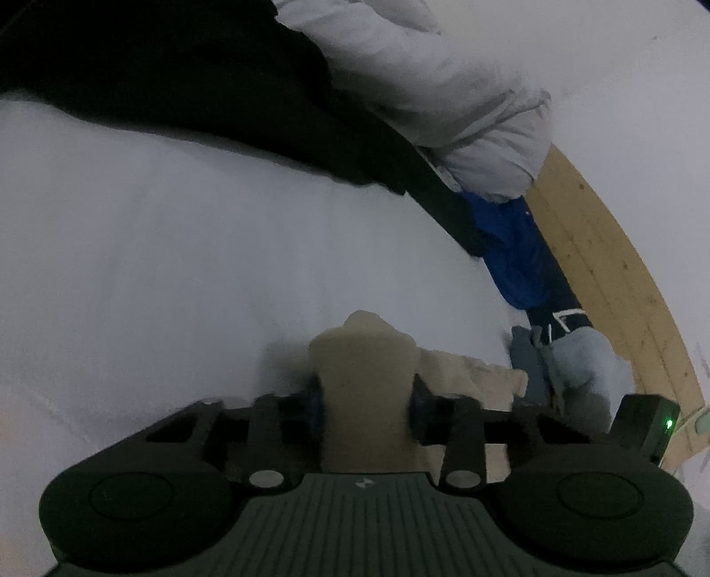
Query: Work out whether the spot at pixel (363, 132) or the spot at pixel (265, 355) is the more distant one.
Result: The spot at pixel (363, 132)
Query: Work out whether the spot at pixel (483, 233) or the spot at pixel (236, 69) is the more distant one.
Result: The spot at pixel (483, 233)
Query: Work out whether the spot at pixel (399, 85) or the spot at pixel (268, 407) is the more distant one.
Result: The spot at pixel (399, 85)
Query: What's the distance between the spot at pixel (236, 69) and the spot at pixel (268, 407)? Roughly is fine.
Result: 0.24 meters
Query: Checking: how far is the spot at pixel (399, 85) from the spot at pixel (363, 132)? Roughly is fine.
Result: 0.14 meters
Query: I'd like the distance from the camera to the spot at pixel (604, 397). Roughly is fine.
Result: 0.35 meters
